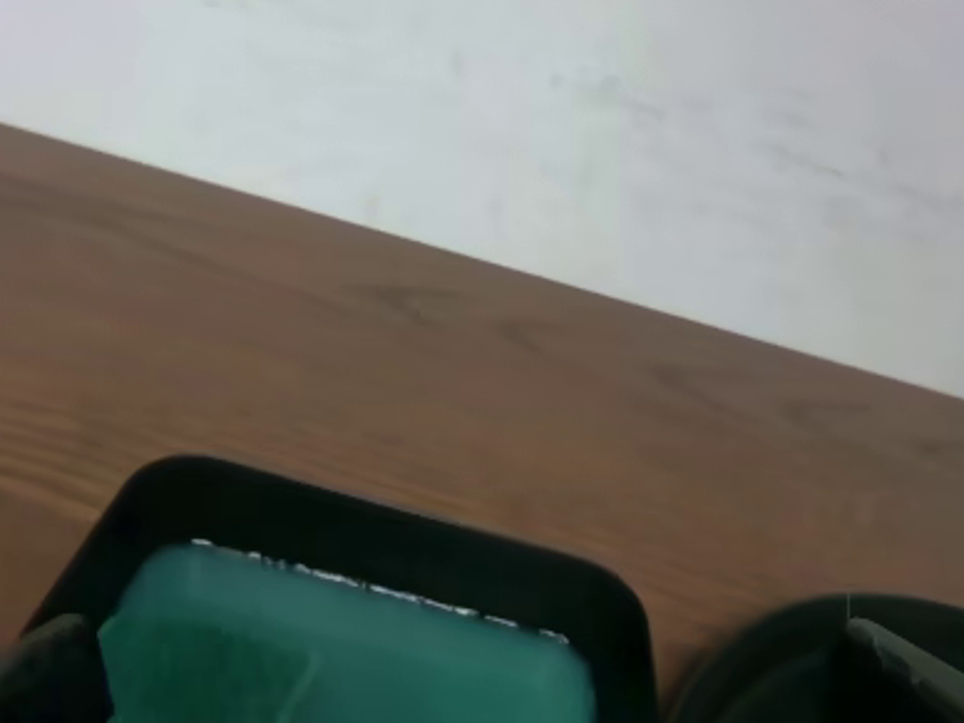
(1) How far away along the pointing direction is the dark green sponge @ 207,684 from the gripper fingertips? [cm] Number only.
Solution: 11.7
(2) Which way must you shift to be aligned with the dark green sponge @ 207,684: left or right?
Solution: left
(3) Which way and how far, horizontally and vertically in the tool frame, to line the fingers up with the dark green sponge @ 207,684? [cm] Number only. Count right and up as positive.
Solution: (-8.2, -13.0)
